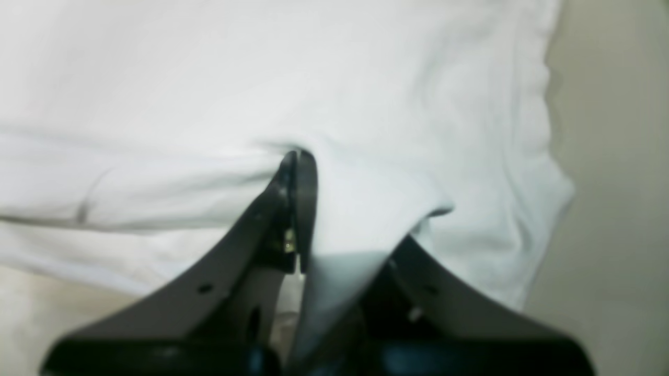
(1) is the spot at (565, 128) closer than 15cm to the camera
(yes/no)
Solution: no
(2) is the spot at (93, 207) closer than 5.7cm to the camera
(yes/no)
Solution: no
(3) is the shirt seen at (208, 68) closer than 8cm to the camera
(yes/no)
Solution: no
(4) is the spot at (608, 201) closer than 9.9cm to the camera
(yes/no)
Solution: no
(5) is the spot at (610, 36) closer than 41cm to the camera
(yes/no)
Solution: yes
